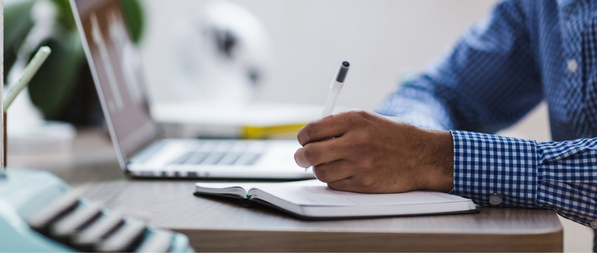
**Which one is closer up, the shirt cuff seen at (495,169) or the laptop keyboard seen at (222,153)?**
The shirt cuff.

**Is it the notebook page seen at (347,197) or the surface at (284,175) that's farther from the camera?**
the surface at (284,175)

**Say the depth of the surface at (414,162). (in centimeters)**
The surface at (414,162) sits about 57.6 centimeters away.

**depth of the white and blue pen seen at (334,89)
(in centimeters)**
60.4 centimeters, roughly.

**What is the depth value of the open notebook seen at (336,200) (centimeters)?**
I'd estimate 51.8 centimeters.

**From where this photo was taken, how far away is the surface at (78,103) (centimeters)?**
Roughly 119.2 centimeters.

